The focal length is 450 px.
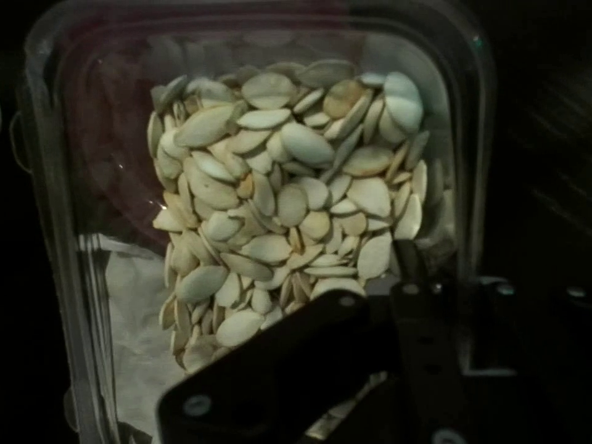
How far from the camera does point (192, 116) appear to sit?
165 mm

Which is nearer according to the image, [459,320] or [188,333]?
[459,320]

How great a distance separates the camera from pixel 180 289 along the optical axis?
182 millimetres

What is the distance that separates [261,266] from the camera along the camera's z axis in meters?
0.176

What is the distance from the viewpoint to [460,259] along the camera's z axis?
146 mm

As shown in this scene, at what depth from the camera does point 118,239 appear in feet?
0.593

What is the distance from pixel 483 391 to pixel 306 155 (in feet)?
0.322

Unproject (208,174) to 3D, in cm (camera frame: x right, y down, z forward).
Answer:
(-3.2, -1.7, 16.9)

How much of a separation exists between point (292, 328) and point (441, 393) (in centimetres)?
4.1

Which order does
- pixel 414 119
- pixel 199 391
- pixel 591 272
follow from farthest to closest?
pixel 591 272 > pixel 414 119 > pixel 199 391

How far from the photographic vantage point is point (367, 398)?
0.089 metres

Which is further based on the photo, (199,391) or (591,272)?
(591,272)

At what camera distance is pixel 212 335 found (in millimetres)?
187

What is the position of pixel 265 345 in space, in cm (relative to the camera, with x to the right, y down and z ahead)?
(-0.7, 2.8, 10.3)

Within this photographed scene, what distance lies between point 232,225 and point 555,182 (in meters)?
0.163

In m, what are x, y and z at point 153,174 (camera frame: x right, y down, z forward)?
(-0.054, -0.018, 0.178)

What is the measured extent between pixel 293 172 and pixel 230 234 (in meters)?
0.034

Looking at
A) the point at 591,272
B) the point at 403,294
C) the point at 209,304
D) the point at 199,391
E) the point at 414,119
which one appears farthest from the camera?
the point at 591,272

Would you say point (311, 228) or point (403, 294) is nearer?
point (403, 294)

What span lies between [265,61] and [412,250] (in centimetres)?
8.3

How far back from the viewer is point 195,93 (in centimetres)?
16.6

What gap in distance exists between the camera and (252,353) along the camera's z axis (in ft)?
0.329

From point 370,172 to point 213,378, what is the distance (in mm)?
94
